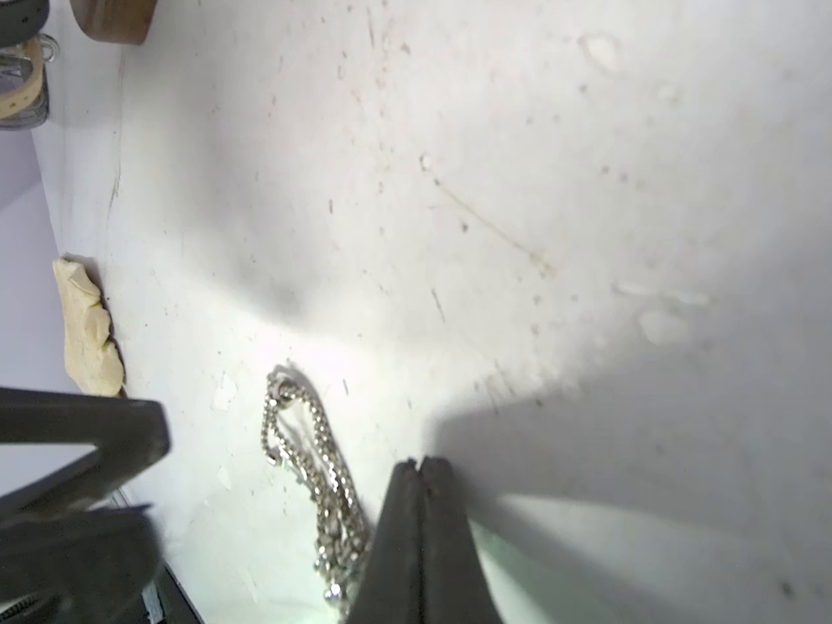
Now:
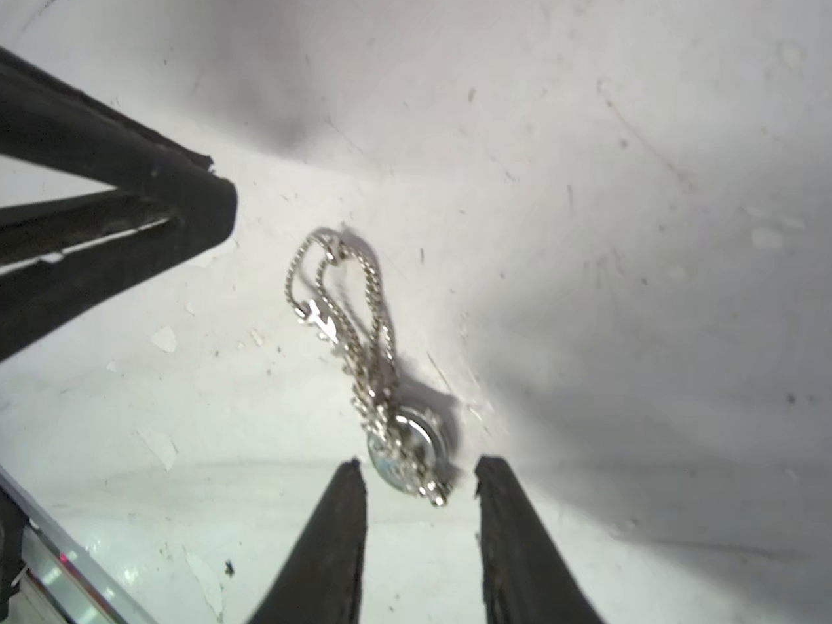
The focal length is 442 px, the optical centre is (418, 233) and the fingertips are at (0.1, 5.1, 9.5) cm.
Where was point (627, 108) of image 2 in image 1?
[454, 182]
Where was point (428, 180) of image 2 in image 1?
[327, 304]
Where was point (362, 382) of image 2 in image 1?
[336, 531]
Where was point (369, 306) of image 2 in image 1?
[318, 450]
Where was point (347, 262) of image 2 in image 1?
[292, 404]
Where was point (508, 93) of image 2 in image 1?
[355, 196]
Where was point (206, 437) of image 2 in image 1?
[267, 573]
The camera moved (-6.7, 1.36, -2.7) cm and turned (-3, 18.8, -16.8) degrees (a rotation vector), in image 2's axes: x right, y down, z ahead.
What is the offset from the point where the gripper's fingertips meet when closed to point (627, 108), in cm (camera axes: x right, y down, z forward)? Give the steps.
Same point in image 1: (454, 182)
Lens distortion: small
With the camera's turn undone = (454, 182) rotated by (3, -18.8, 16.8) degrees = (326, 148)
Shift in x = 326 − 627 = -301 px
Pixels from centre = 326 − 418 = -92 px
Depth = (focal length × move right − pixels from centre × move ahead) / shift = (442 × (-6.7) − (-92) × (-2.7)) / (-301) = (-2961.4 − 248.4) / (-301) = -3209.8 / (-301) = 10.7 cm
Right of the camera ≈ 5.1 cm
Down from the camera ≈ -2.8 cm
From the fingertips = (right, down, depth) − fingertips = (5.1, -2.8, 10.7) − (0.1, 5.1, 9.5) = (5.0, -7.9, 1.2) cm
Between the fingers? no
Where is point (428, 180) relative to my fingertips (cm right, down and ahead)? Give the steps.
Same point in image 1: (327, 304)
Lens distortion: small
With the camera's turn undone = (327, 304) rotated by (3, -18.8, 16.8) degrees = (145, 232)
Shift in x = 145 − 428 = -283 px
Pixels from centre = 145 − 418 = -273 px
Depth = (focal length × move right − pixels from centre × move ahead) / shift = (442 × (-6.7) − (-273) × (-2.7)) / (-283) = (-2961.4 − 737.1) / (-283) = -3698.5 / (-283) = 13.1 cm
Right of the camera = (x − centre x) × depth / focal length = (428 − 418) × 13.1 / 442 = 0.3 cm
Down from the camera = (y − centre y) × depth / focal length = (180 − 233) × 13.1 / 442 = -1.6 cm
From the fingertips = (right, down, depth) − fingertips = (0.3, -1.6, 13.1) − (0.1, 5.1, 9.5) = (0.2, -6.7, 3.6) cm
Between the fingers? no
